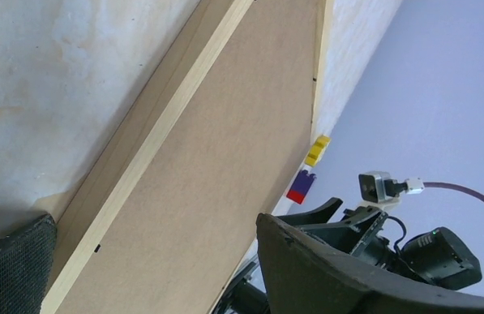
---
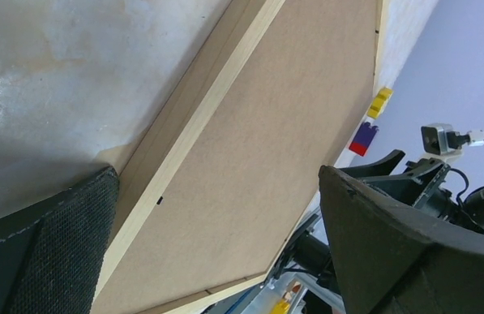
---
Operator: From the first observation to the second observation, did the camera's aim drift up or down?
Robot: down
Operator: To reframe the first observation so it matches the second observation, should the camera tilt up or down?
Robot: down
